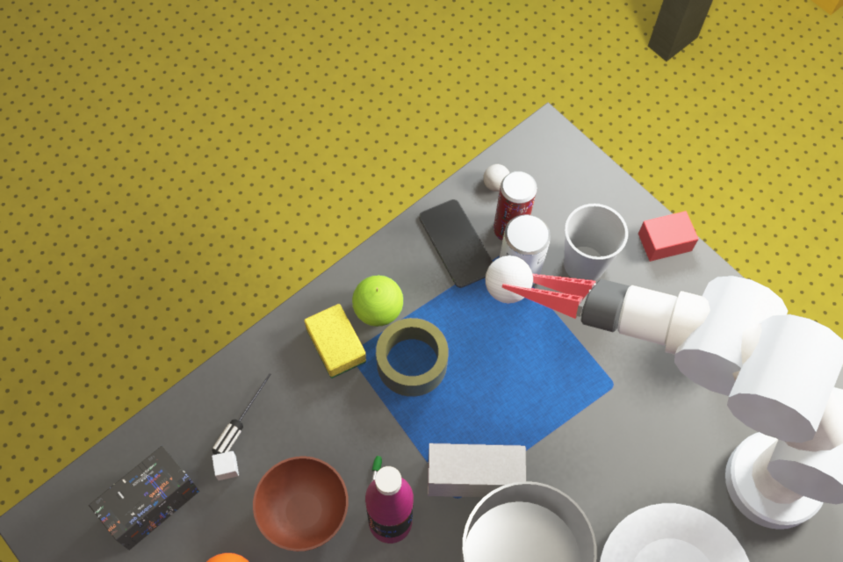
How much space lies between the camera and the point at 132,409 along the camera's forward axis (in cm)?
230.5

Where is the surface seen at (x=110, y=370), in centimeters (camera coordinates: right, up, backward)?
(-72.6, -20.8, -234.5)

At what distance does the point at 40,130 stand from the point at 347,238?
2.845ft

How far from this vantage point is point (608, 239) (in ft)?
4.979

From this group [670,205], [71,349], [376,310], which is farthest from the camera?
[670,205]

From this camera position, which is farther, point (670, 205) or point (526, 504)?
point (670, 205)

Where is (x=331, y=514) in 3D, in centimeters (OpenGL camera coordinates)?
(-12.3, -31.9, -137.4)

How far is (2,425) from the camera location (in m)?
2.284

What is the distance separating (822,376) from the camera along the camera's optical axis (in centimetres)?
111.0

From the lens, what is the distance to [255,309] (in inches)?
95.18

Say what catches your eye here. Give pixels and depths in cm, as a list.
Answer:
- ball (494, 176): 157.4 cm

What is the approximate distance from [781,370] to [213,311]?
1.583 m

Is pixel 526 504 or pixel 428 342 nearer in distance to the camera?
pixel 526 504

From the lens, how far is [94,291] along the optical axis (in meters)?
2.430

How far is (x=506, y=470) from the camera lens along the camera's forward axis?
134.0 centimetres

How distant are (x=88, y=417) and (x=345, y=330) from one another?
1.085 m

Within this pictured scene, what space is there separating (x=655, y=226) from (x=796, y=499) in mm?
447

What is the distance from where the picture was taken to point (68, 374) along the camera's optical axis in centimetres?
233.9
